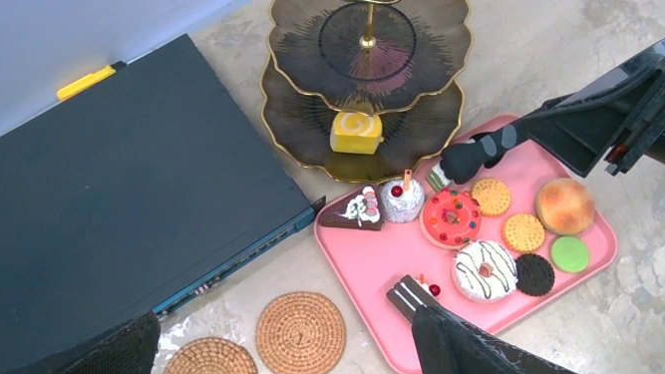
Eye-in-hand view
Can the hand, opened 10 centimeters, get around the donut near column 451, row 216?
Yes
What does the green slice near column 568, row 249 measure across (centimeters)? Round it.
4 centimeters
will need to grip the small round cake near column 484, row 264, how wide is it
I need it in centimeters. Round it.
7 centimeters
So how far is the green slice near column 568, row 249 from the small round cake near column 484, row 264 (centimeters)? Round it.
11 centimeters
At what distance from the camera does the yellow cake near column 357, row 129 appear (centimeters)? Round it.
50 centimeters
